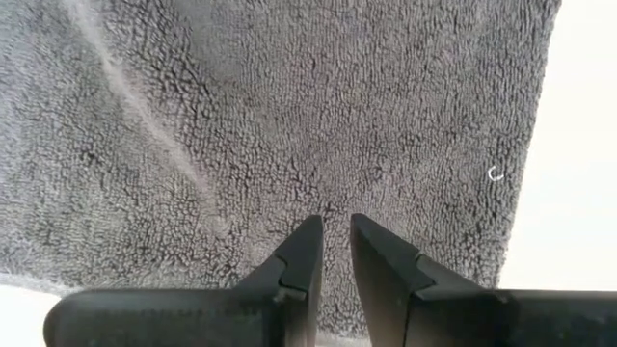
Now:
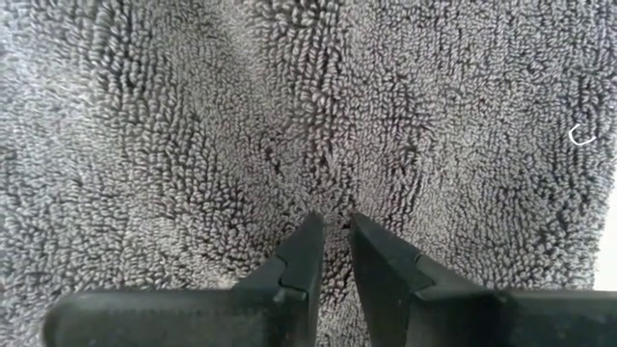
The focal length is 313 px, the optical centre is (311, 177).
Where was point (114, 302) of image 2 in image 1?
on the gripper
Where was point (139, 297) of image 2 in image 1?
on the gripper
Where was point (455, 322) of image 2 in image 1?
on the gripper
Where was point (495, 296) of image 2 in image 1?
on the gripper
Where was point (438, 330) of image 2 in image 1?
on the gripper
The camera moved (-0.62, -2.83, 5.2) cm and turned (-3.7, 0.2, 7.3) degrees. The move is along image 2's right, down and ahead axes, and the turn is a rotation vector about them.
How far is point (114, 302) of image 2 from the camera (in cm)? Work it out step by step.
In image 1: it moves with the camera, so can't triangulate
Estimated depth ≈ 3.4 cm
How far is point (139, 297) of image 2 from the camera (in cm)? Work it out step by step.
In image 1: it moves with the camera, so can't triangulate
Estimated depth ≈ 3.4 cm
